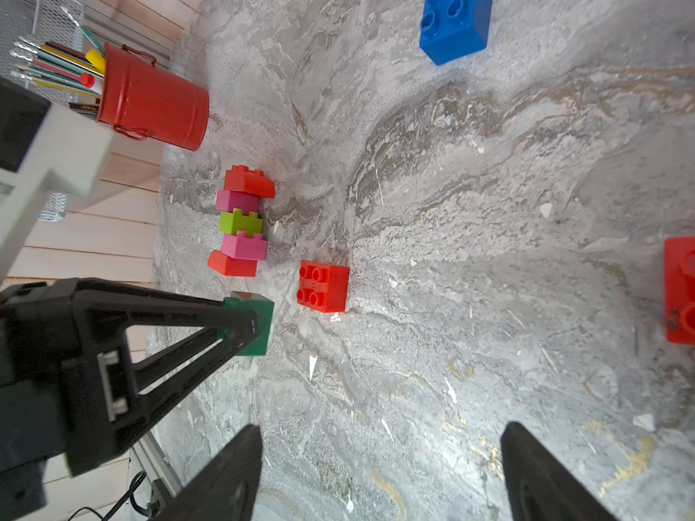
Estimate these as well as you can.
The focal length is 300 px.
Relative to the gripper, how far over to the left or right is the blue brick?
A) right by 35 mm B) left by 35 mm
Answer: A
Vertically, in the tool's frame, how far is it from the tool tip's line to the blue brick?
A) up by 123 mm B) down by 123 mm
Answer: A
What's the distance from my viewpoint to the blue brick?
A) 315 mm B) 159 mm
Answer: B
